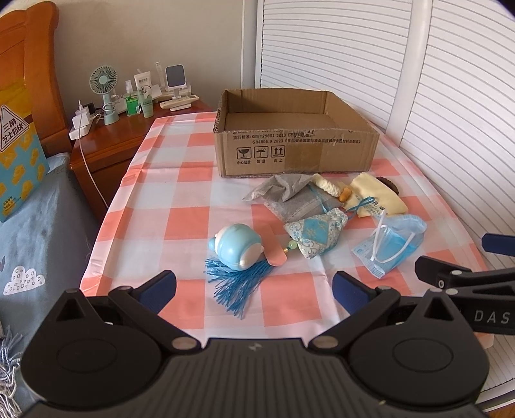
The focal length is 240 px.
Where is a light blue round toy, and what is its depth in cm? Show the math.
Pixel: (237, 246)
Edge pixels: (222, 228), (253, 264)
Span in pixels = sqrt((253 - 222)^2 + (264 - 228)^2) = 48 px
Actual span ≈ 4.7 cm
Distance = focal length * actual span / span in pixels = 240 * 4.7 / 48 = 23.5 cm
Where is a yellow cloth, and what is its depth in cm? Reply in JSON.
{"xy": [380, 195], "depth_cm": 32.1}
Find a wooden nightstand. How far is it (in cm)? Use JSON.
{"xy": [129, 135], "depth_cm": 60.3}
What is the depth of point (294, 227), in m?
0.267
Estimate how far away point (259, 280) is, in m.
0.241
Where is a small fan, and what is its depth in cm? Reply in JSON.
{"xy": [103, 84], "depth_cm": 59.4}
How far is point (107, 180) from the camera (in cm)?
61.9
